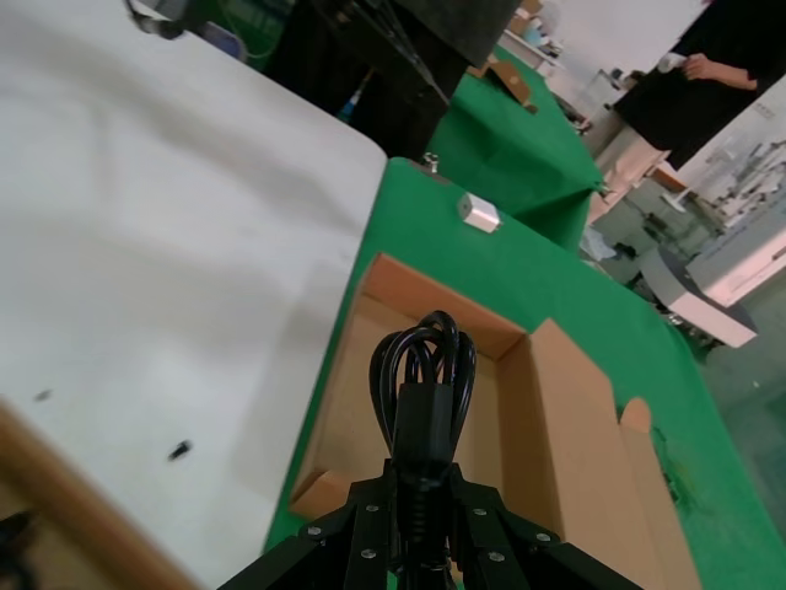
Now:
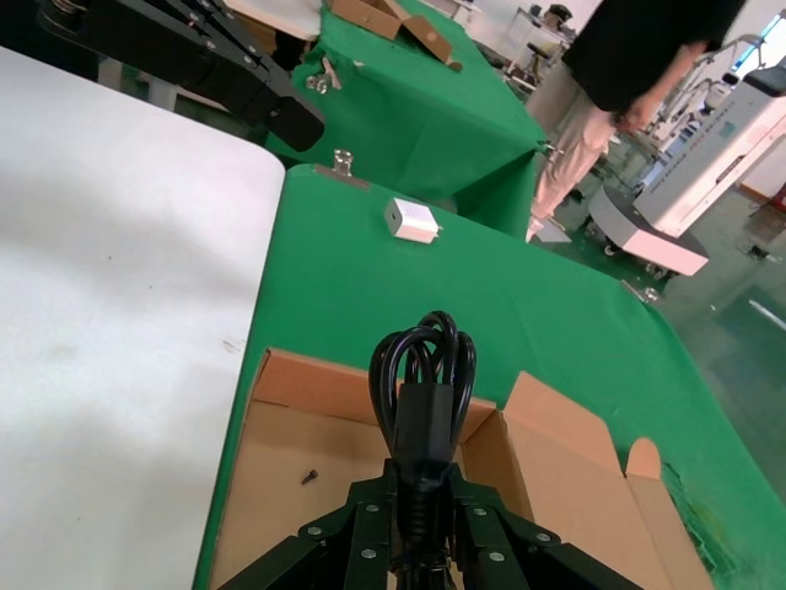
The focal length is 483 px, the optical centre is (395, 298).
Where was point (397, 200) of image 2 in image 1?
[469, 195]
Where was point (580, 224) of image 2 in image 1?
[630, 279]
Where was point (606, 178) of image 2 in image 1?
[663, 242]
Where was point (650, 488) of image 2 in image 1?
[638, 437]
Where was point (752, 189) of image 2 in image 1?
out of view
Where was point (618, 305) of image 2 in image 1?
[641, 317]
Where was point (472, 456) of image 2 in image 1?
[502, 371]
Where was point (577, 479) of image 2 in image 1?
[579, 400]
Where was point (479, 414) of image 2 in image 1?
[512, 335]
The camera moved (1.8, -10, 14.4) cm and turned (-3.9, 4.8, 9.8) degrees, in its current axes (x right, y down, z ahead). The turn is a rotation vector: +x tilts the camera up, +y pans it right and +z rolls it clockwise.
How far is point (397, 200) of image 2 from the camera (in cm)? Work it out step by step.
Same point in image 1: (469, 195)
Lens distortion: small
Without the rotation = (469, 195) rotated by (3.9, -4.8, -9.8) degrees = (408, 153)
Shift in y = 153 - 200 = -47 px
Pixels from centre = 153 - 298 = -145 px
Depth = (focal length * move down - pixels from centre * move ahead) / shift = (483 * (-10) - (-145) * 14.4) / (-47) = (-4830 - (-2088)) / (-47) = -2742 / (-47) = 58.3 cm
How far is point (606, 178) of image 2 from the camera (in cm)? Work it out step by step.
Same point in image 1: (663, 242)
Lens distortion: small
Without the rotation = (663, 242) rotated by (3.9, -4.8, -9.8) degrees = (600, 171)
Shift in y = 171 - 178 = -7 px, too small to triangulate
Depth ≈ 442.4 cm
